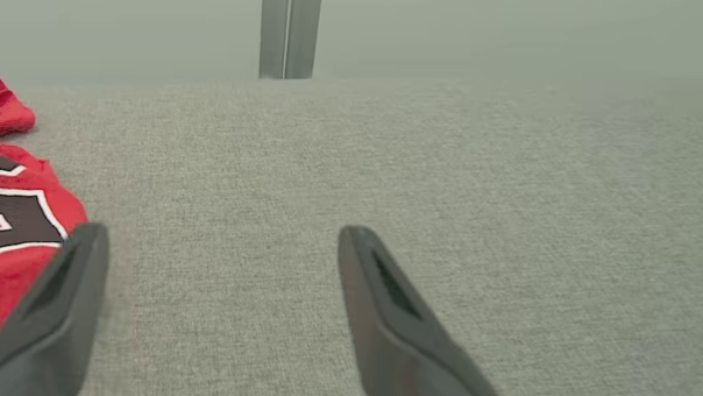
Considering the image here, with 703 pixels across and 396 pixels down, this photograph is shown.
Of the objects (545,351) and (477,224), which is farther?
(477,224)

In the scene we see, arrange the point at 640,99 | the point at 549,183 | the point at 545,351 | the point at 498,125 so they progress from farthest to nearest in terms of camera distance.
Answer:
1. the point at 640,99
2. the point at 498,125
3. the point at 549,183
4. the point at 545,351

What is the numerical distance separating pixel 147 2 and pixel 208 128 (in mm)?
395

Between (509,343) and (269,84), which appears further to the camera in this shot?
(269,84)

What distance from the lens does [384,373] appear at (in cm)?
8.3

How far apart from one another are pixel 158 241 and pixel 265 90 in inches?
7.78

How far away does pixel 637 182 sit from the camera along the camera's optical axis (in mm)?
352

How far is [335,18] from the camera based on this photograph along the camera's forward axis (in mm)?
740

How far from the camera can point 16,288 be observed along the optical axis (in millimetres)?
158

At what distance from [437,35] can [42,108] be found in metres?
0.557

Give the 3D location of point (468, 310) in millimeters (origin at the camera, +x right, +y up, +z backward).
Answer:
(46, -46, -249)

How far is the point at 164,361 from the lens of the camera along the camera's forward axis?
0.201 meters

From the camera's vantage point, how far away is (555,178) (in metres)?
0.345

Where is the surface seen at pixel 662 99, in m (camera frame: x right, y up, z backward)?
(0.220, 0.071, -0.475)

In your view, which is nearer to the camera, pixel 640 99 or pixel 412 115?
pixel 412 115

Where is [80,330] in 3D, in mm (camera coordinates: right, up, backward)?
(-40, -20, -79)

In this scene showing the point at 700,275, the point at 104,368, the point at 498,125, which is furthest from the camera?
the point at 498,125

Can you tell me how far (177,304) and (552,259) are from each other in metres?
0.170

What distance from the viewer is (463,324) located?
242 millimetres

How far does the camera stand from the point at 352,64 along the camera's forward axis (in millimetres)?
778

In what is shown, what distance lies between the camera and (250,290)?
236mm

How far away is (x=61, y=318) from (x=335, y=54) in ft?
2.377

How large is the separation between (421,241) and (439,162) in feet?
0.252
